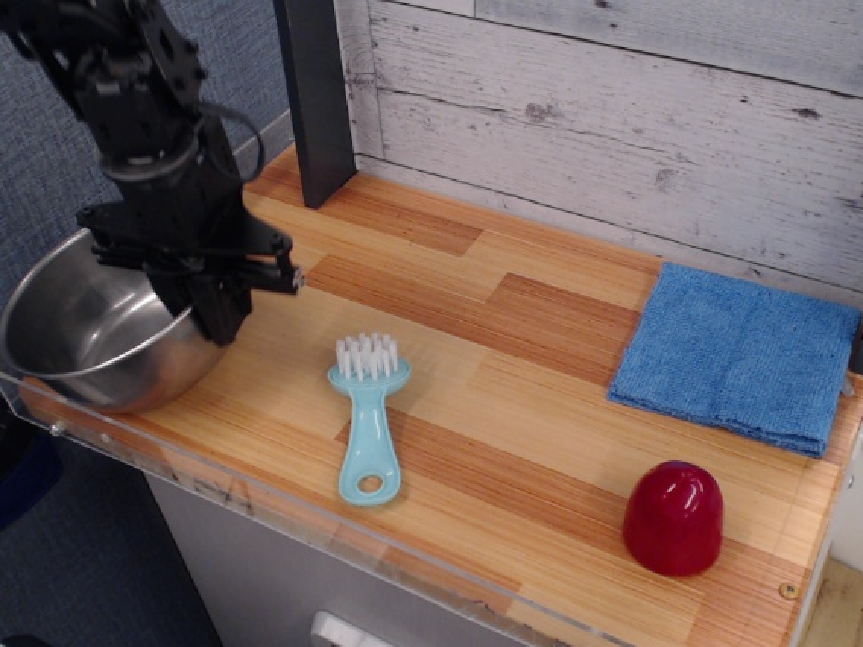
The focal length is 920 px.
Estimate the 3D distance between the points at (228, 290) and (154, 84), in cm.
10.3
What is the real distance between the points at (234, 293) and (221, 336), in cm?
2.6
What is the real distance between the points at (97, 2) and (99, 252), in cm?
15.9
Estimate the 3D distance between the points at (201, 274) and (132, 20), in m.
0.12
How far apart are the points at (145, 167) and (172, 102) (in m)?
0.03
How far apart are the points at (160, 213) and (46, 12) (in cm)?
11.7
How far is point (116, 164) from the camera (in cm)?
36.4
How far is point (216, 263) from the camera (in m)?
0.41
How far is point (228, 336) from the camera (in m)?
0.44
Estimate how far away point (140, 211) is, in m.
0.39
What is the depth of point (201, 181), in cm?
39.1
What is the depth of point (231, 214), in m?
0.41
